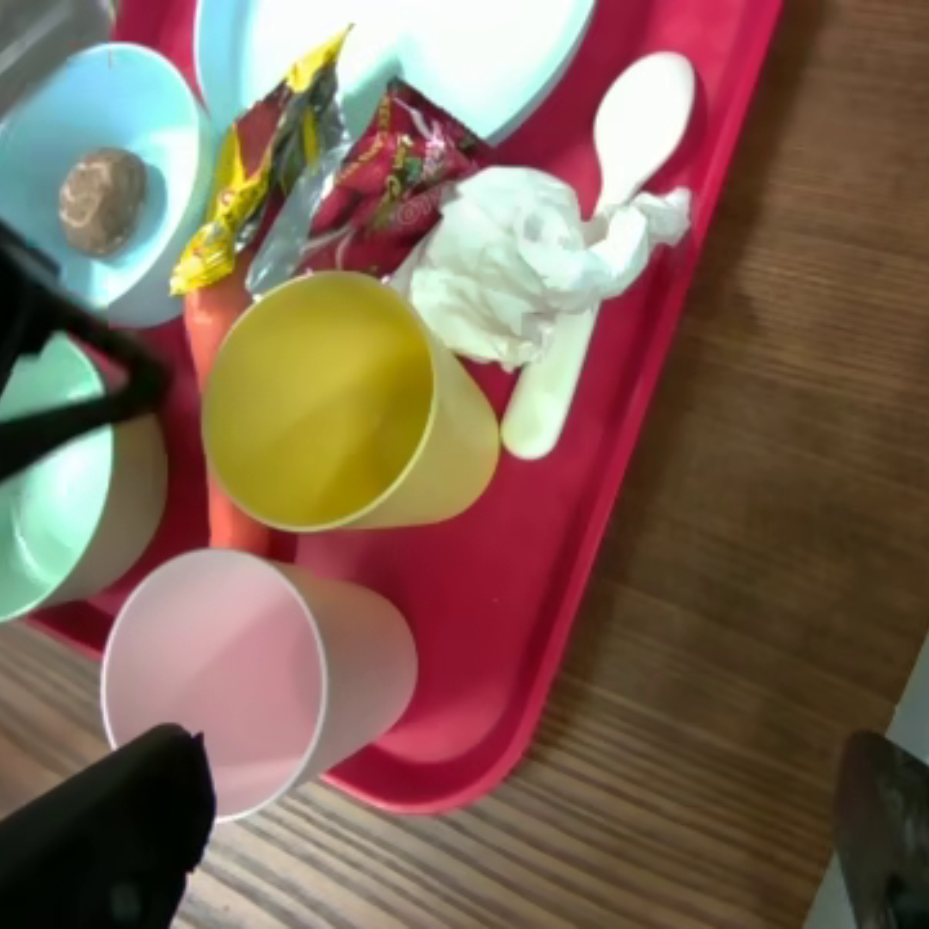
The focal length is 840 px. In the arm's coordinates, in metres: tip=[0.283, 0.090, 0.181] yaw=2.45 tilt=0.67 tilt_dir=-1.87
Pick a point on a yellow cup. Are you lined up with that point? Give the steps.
Yellow cup: at (347, 411)
Spot straight below the gripper: (686, 669)
Offset right in the picture ≈ -0.111 m
Offset up in the picture ≈ 0.087 m
Picture right, in the arm's axes = (cos(yaw), sin(yaw)) = (cos(2.45), sin(2.45)) = (-0.770, 0.638)
Picture up, in the arm's axes = (-sin(yaw), cos(yaw)) = (-0.638, -0.770)
Move = offset right × picture right + offset up × picture up = -0.111 × (-0.770, 0.638) + 0.087 × (-0.638, -0.770) = (0.030, -0.138) m
New position = tip + move = (0.283, 0.090) + (0.030, -0.138) = (0.313, -0.048) m
Length of the move = √(0.030² + (-0.138)²) = 0.141 m
Lined up (within 0.02 m)? 0.141 ≥ 0.02, so no
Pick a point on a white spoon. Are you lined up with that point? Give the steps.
White spoon: at (643, 112)
Spot straight below the gripper: (686, 669)
Offset right in the picture ≈ -0.007 m
Offset up in the picture ≈ 0.195 m
Picture right, in the arm's axes = (cos(yaw), sin(yaw)) = (cos(2.45), sin(2.45)) = (-0.770, 0.638)
Picture up, in the arm's axes = (-sin(yaw), cos(yaw)) = (-0.638, -0.770)
Move = offset right × picture right + offset up × picture up = -0.007 × (-0.770, 0.638) + 0.195 × (-0.638, -0.770) = (-0.119, -0.155) m
New position = tip + move = (0.283, 0.090) + (-0.119, -0.155) = (0.164, -0.065) m
Length of the move = √((-0.119)² + (-0.155)²) = 0.195 m
Lined up (within 0.02 m)? 0.195 ≥ 0.02, so no
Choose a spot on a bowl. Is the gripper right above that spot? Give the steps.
Bowl: at (117, 101)
Spot straight below the gripper: (686, 669)
Offset right in the picture ≈ -0.229 m
Offset up in the picture ≈ 0.232 m
Picture right, in the arm's axes = (cos(yaw), sin(yaw)) = (cos(2.45), sin(2.45)) = (-0.770, 0.638)
Picture up, in the arm's axes = (-sin(yaw), cos(yaw)) = (-0.638, -0.770)
Move = offset right × picture right + offset up × picture up = -0.229 × (-0.770, 0.638) + 0.232 × (-0.638, -0.770) = (0.028, -0.325) m
New position = tip + move = (0.283, 0.090) + (0.028, -0.325) = (0.311, -0.235) m
Length of the move = √(0.028² + (-0.325)²) = 0.326 m
Lined up (within 0.02 m)? 0.326 ≥ 0.02, so no
